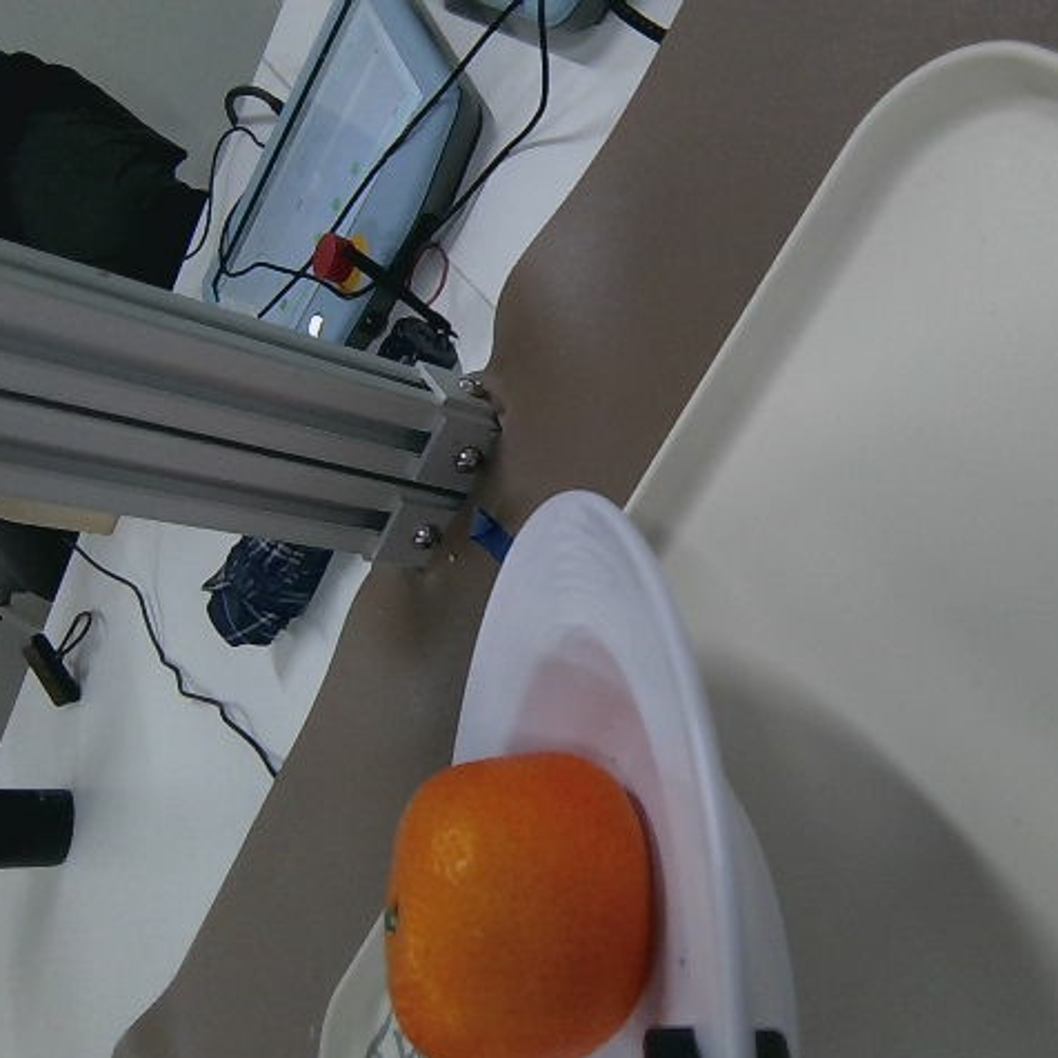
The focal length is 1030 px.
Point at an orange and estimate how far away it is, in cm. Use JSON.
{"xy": [521, 872], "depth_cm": 18.3}
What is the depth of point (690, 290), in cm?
30.0
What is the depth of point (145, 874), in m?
0.806
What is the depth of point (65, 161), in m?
1.123
